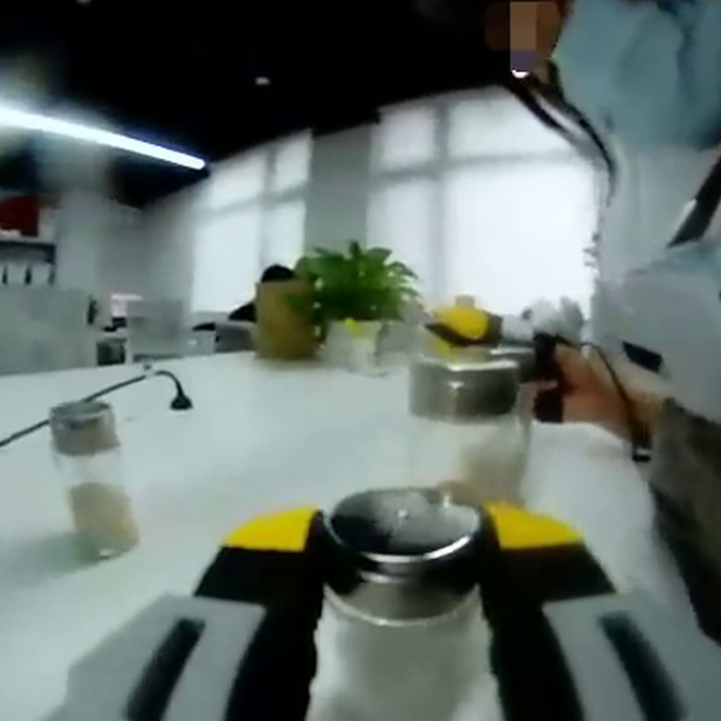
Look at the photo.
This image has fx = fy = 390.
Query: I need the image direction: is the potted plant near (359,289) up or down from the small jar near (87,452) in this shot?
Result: up
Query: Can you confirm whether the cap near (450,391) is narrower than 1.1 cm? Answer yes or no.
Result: No.
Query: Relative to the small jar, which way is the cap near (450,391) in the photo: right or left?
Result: right
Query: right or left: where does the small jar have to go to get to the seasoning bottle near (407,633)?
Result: right
